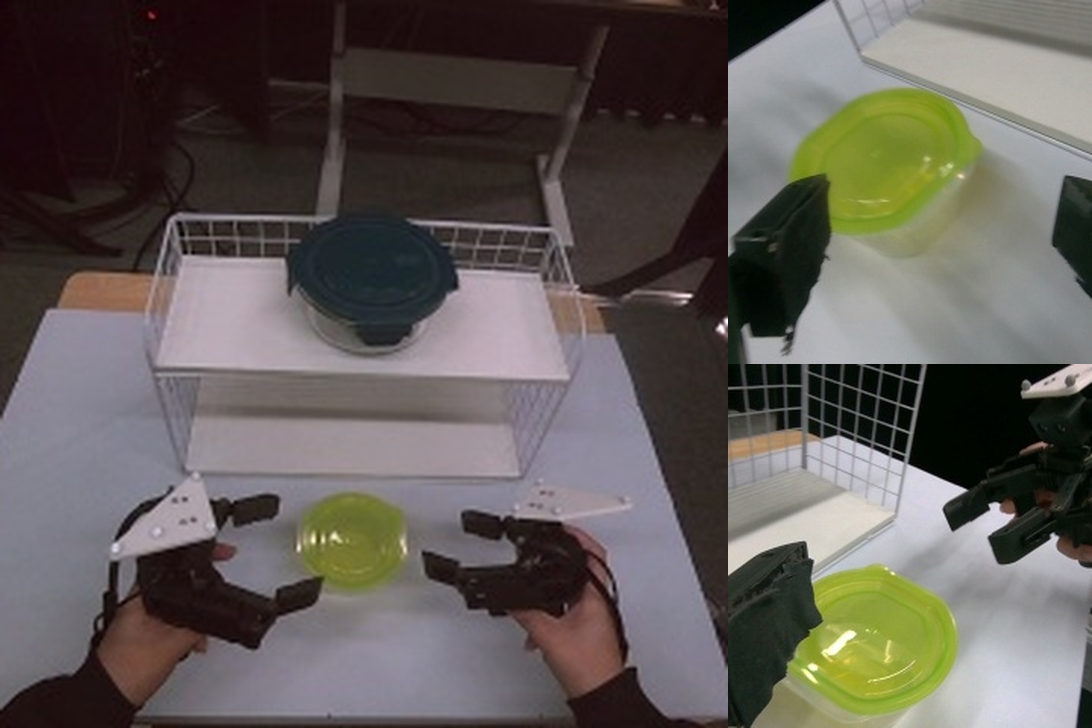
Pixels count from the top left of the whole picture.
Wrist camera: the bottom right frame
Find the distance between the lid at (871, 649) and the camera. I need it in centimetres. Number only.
20.8
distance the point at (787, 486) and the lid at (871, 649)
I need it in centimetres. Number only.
28.2
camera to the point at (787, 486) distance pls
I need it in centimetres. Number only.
41.8
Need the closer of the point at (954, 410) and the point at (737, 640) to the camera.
point at (737, 640)
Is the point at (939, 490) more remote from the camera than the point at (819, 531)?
Yes.
